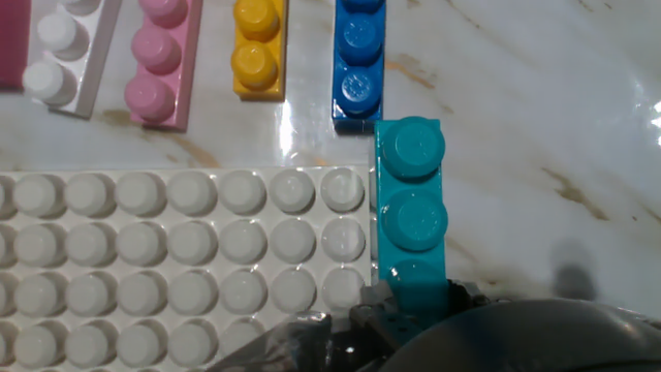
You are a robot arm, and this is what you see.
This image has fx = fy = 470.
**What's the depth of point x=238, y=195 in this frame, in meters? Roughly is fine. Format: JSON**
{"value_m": 0.29}

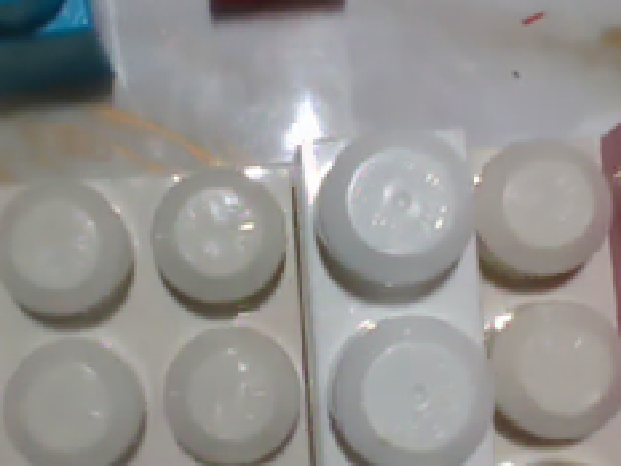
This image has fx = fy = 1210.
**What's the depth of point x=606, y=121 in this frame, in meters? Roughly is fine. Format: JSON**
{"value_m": 0.28}

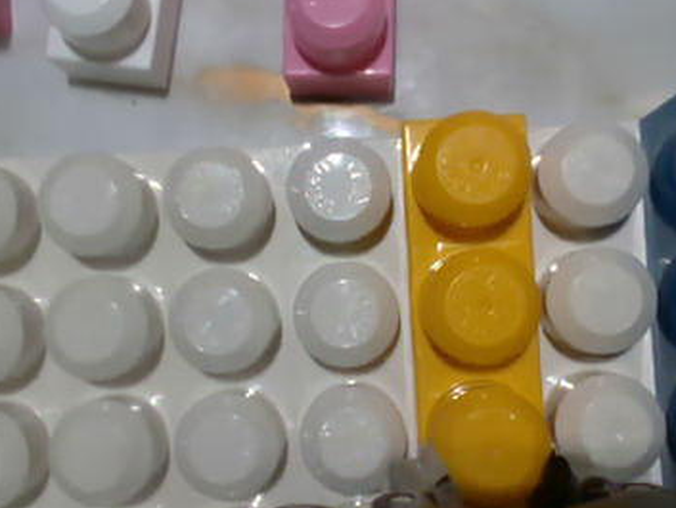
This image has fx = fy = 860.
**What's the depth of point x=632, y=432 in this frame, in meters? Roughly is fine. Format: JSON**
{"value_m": 0.22}

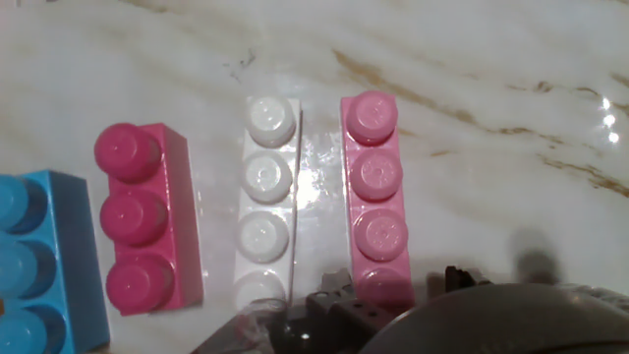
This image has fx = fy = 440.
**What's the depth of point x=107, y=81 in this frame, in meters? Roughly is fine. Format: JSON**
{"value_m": 0.27}

